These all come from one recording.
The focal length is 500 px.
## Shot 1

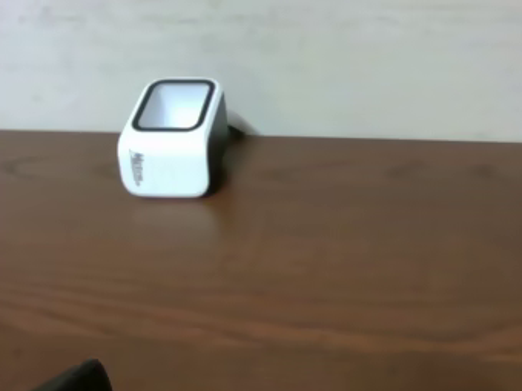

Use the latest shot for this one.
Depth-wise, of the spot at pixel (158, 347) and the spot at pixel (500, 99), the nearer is the spot at pixel (158, 347).
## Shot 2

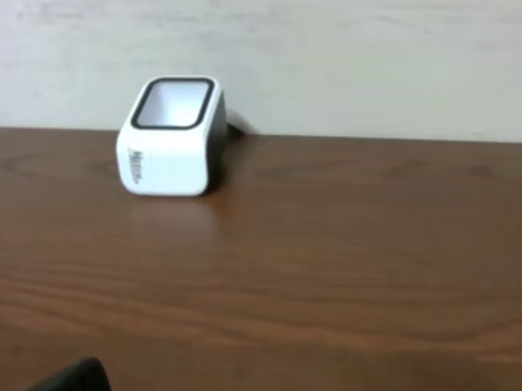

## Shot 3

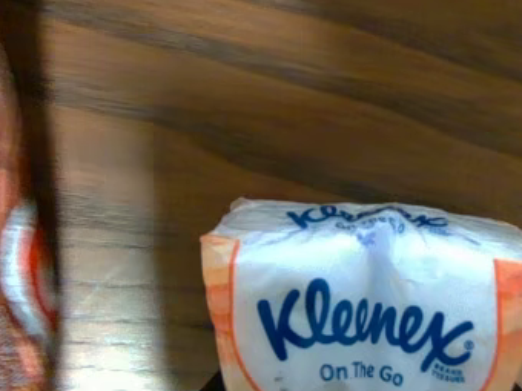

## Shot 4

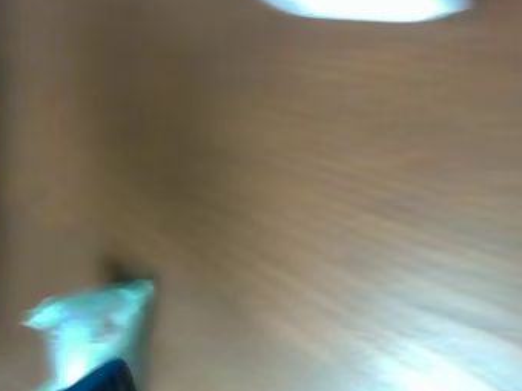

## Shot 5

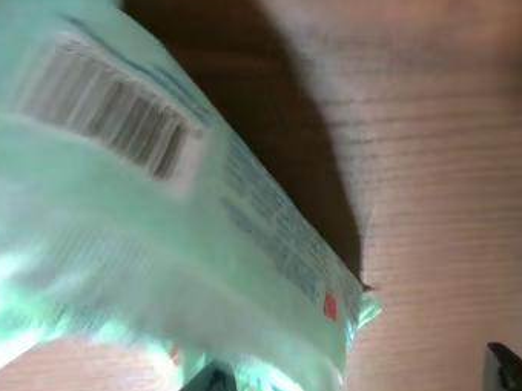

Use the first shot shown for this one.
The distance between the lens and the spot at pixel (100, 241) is 45.9 centimetres.
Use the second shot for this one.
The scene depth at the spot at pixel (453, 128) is 57.1 centimetres.
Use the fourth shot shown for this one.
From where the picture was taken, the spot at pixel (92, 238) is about 41.4 centimetres away.
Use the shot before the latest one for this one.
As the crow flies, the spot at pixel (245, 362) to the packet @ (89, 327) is 11.7 centimetres.
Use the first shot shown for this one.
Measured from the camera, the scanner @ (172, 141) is 49.1 centimetres away.
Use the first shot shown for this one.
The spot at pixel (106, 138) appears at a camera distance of 66.7 centimetres.
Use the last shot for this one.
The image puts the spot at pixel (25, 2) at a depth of 9.4 centimetres.
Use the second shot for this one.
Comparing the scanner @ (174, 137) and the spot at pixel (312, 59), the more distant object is the spot at pixel (312, 59).
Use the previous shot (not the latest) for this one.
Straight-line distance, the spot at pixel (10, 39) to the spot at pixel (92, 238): 19.5 centimetres.
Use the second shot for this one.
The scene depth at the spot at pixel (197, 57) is 61.3 centimetres.
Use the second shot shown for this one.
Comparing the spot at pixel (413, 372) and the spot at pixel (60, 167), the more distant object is the spot at pixel (60, 167).
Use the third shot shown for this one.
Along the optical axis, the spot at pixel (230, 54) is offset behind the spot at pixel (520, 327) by 3.2 centimetres.
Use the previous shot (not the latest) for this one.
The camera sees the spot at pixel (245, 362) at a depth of 32.1 centimetres.
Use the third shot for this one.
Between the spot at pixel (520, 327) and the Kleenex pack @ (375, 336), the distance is 2.0 centimetres.
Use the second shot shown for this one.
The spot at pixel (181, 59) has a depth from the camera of 61.9 centimetres.
